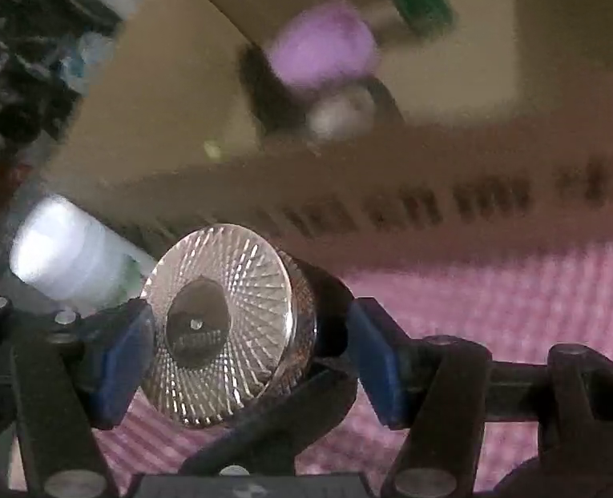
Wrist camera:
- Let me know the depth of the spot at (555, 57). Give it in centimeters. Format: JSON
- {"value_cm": 29.9}
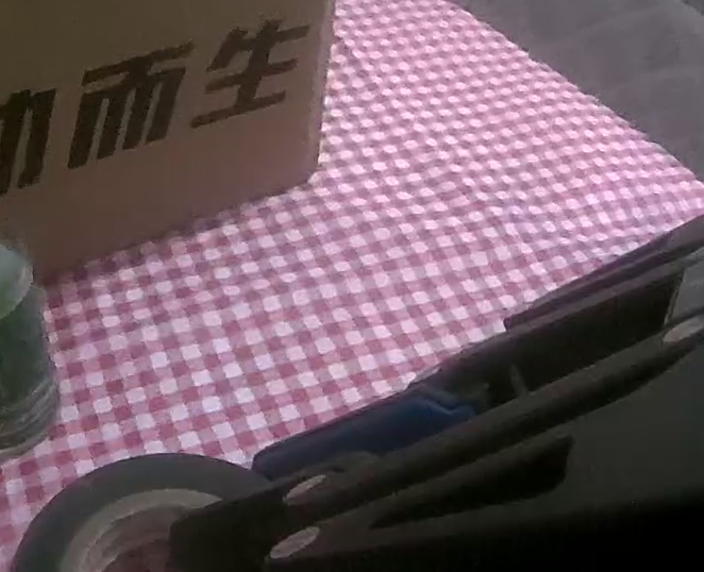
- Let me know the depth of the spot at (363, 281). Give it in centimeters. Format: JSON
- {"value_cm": 24.9}
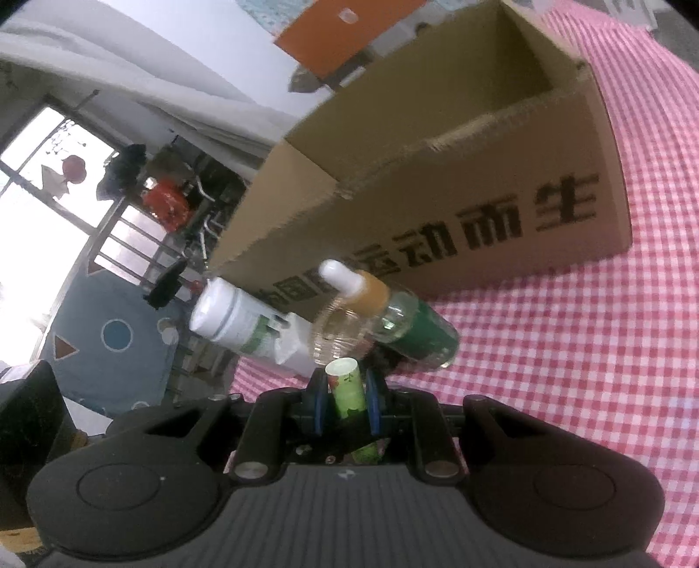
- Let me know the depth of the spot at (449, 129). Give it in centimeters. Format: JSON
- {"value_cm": 30.7}
